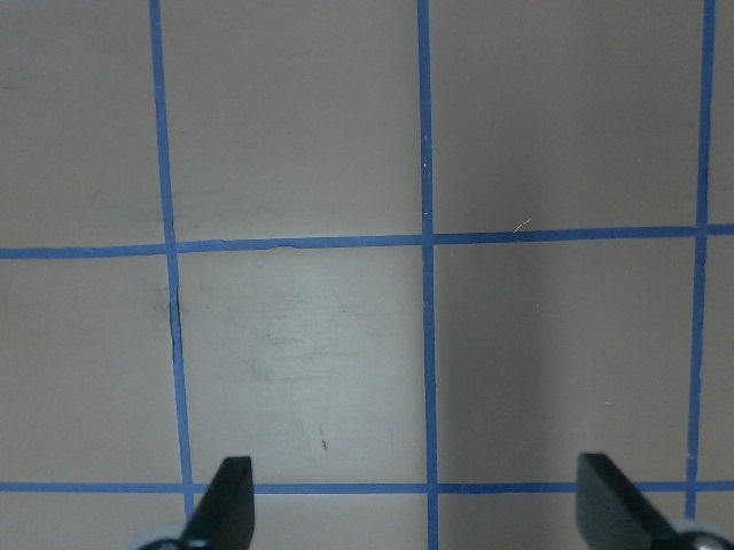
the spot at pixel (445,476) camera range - 508 mm
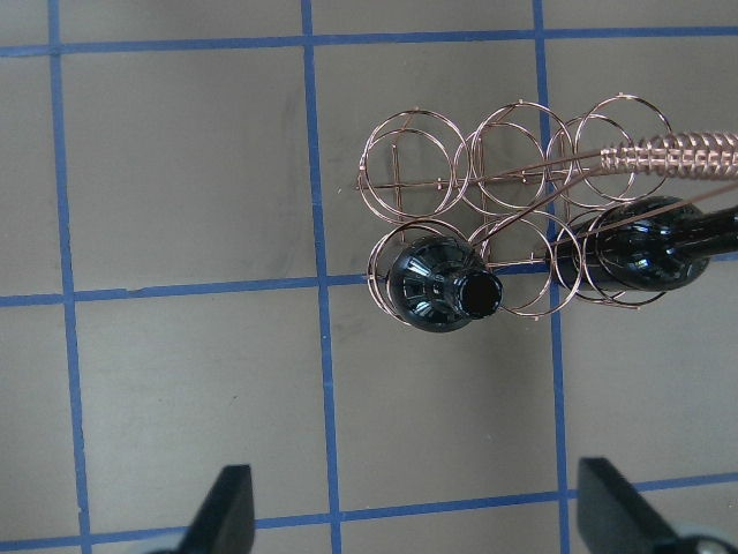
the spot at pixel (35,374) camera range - 514 mm
